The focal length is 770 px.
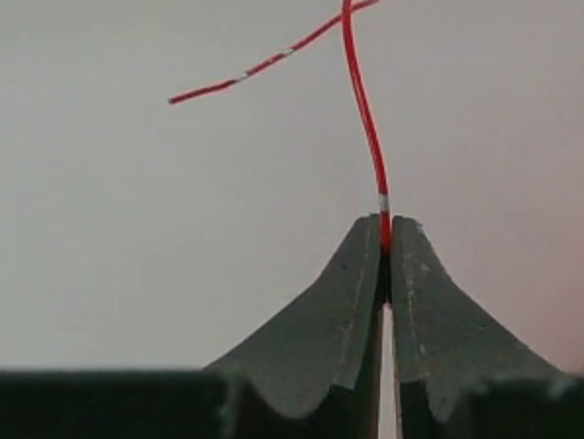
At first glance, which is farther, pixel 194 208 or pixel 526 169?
pixel 526 169

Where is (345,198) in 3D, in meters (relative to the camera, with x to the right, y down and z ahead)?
(0.027, -0.010, 0.373)

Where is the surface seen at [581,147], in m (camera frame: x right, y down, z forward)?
(0.164, -0.040, 0.418)

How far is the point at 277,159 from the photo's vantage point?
0.346 metres

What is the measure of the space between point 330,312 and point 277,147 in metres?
0.251

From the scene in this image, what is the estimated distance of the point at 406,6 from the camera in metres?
0.328

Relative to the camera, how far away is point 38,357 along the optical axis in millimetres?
362

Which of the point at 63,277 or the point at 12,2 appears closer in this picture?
the point at 12,2

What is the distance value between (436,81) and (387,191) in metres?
0.059

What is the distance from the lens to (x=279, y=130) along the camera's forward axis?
0.338m

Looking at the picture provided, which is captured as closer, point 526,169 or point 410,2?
point 410,2

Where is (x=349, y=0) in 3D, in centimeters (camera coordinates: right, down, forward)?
(2.4, -9.2, 31.6)

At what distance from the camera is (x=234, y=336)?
0.393m

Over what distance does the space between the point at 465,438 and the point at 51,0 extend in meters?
0.272

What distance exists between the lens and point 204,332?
385 millimetres

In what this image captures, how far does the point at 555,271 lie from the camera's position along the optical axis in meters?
0.469

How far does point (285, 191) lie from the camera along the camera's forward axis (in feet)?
1.174

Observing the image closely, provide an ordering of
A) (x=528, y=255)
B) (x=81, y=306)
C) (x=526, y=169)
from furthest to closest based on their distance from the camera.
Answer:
(x=528, y=255) → (x=526, y=169) → (x=81, y=306)

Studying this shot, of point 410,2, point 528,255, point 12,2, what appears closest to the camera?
point 12,2

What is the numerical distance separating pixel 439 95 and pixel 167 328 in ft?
0.553

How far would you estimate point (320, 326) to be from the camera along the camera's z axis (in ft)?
0.300

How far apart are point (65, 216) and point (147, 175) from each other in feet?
0.118

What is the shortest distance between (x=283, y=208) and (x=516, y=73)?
0.134 meters
